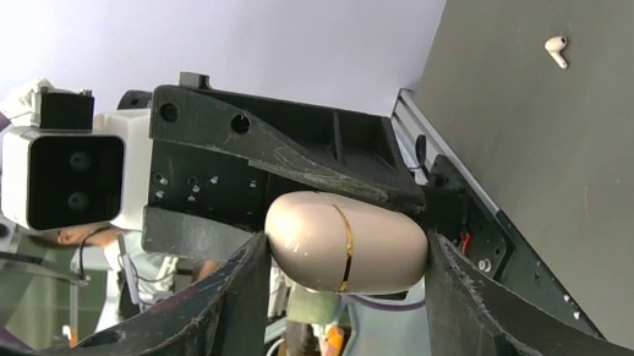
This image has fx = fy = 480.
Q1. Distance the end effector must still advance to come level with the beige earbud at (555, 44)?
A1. 0.288 m from the fingertips.

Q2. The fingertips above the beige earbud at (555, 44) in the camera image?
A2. No.

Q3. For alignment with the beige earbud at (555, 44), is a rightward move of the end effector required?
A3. Yes

